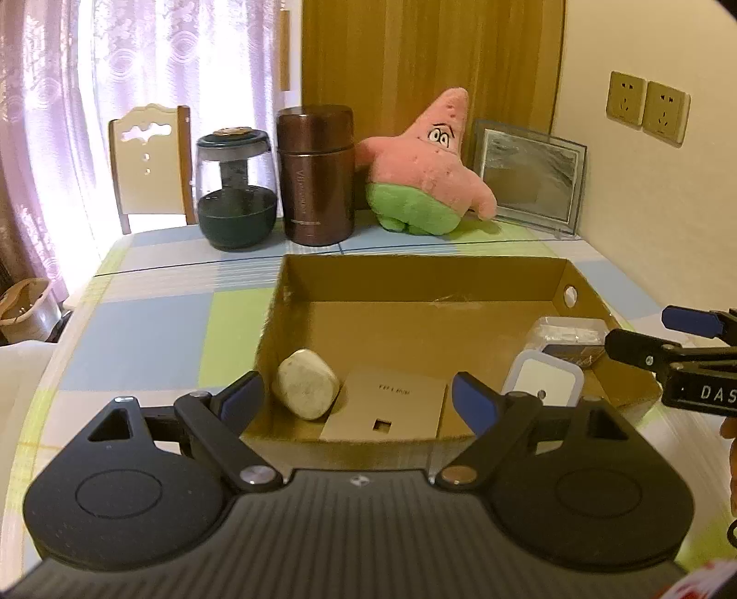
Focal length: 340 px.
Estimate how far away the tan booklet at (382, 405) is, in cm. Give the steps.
Actual size ~ 8.2 cm
Endpoints: (342, 404), (441, 407)
Size in pixels = sqrt((441 - 342)**2 + (407 - 404)**2) = 99 px
Distance from the camera = focal length * actual size / size in pixels = 340 * 8.2 / 99 = 28.2 cm
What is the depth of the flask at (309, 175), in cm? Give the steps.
Actual size ~ 10.5 cm
Endpoints: (279, 177), (354, 174)
Size in pixels = sqrt((354 - 279)**2 + (177 - 174)**2) = 75 px
Distance from the camera = focal length * actual size / size in pixels = 340 * 10.5 / 75 = 47.6 cm
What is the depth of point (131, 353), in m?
0.303
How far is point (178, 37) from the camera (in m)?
0.872
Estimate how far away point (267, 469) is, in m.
0.062
